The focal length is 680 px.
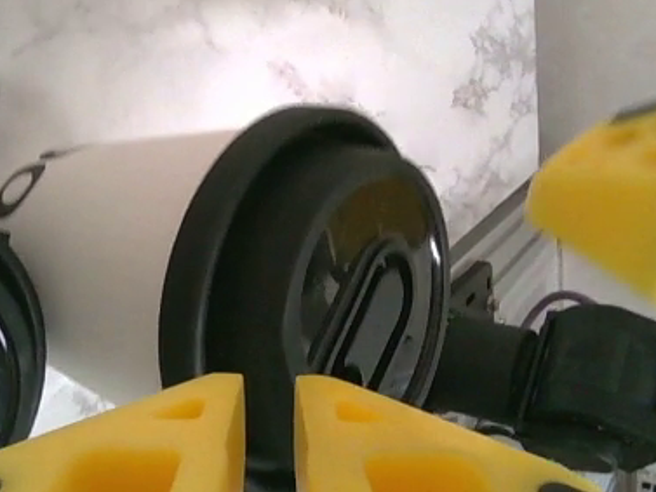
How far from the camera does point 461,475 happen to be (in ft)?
0.234

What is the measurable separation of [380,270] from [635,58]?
0.581 m

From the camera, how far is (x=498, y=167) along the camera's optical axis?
0.554m

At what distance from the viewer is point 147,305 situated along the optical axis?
127 mm

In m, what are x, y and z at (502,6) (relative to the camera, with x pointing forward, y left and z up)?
(0.526, -0.134, 0.185)

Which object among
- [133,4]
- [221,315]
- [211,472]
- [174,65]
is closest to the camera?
[211,472]

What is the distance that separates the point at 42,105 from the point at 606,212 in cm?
16.6

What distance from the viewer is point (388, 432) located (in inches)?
2.99

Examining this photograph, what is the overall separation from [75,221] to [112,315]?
0.089ft

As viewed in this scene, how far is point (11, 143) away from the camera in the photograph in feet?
0.656

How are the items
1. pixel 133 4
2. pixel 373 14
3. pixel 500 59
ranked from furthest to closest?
pixel 500 59 > pixel 373 14 > pixel 133 4

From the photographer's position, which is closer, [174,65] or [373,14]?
[174,65]

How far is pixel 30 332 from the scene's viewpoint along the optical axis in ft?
0.457

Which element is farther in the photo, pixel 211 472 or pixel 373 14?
pixel 373 14

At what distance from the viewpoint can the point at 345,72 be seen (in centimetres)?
35.2

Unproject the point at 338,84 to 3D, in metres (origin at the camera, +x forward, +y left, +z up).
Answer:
(0.347, -0.005, 0.083)

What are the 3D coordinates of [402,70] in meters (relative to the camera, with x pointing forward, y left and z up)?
(0.403, -0.044, 0.104)

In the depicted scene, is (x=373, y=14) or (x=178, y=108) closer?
(x=178, y=108)

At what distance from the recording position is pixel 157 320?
12.5cm

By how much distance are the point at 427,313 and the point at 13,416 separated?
9.4cm

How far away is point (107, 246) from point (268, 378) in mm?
45

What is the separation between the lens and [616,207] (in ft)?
0.544

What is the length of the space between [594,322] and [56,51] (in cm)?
32.1
